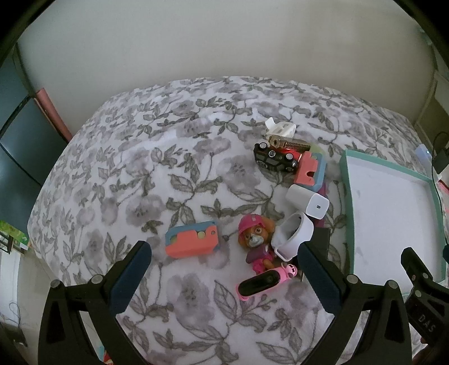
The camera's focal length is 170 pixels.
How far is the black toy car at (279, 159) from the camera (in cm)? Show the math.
Physical size ≈ 7.0 cm
Endpoints: (253, 152), (298, 165)
Apparent size = √((298 - 253)² + (165 - 152)²) = 47 px
Distance from the camera = focal length · physical size / apparent size = 170 · 7.0 / 47 = 25.3 cm
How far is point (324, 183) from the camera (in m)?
0.23
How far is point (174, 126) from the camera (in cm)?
35.5
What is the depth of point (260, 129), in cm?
31.5
